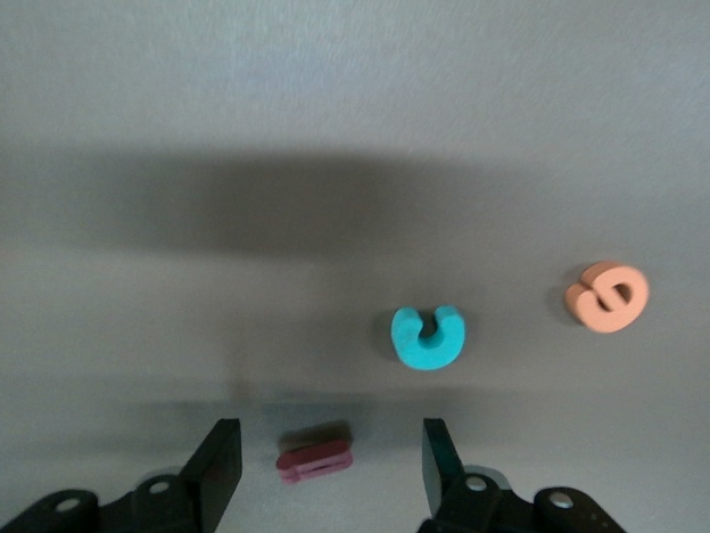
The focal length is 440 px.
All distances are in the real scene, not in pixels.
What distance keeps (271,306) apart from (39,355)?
7.9cm

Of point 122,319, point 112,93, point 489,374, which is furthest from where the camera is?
point 489,374

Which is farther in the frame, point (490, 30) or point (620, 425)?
point (620, 425)

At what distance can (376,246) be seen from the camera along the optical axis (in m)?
0.145

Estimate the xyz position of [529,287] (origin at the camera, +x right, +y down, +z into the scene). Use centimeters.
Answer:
(6.2, 0.8, 15.6)

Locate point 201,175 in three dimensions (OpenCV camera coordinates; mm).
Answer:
(-46, -27, 132)

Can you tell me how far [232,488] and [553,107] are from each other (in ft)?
0.534

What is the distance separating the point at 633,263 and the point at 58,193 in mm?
191

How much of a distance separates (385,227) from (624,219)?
84mm

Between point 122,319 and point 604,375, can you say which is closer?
point 122,319

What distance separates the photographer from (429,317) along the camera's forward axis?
0.155 meters

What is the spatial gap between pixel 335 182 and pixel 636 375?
0.468ft

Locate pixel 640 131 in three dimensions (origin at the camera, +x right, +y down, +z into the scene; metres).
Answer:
(0.092, -0.044, 0.141)

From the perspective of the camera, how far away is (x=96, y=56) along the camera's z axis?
119mm

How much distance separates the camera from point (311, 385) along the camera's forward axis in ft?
0.525

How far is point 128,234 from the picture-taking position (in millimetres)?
136

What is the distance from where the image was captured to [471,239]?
148 millimetres

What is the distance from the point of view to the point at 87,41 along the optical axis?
0.118 m

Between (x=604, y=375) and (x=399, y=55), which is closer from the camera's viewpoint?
(x=399, y=55)

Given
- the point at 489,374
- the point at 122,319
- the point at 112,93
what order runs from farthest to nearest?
the point at 489,374 → the point at 122,319 → the point at 112,93

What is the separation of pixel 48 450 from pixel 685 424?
254mm

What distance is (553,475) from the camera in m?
0.187

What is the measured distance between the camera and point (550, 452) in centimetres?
18.3
